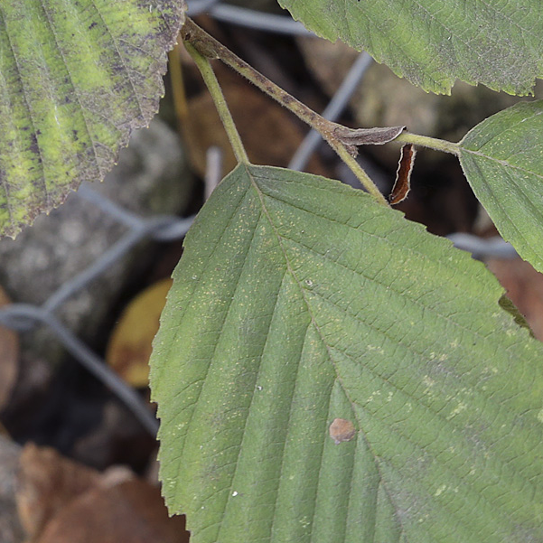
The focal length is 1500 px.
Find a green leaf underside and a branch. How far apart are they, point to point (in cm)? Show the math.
Green leaf underside: at (406, 416), depth ~ 20.5 cm
Branch: at (297, 106), depth ~ 20.0 cm
Gap across the image ~ 4.5 cm
Depth gap = 20.5 - 20.0 = 0.5 cm
Total distance = sqrt(gap across the image**2 + depth gap**2) = sqrt(4.5**2 + 0.5**2) = 4.5 cm
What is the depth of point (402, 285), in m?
0.20
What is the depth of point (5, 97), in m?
0.18
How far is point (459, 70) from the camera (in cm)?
19.6
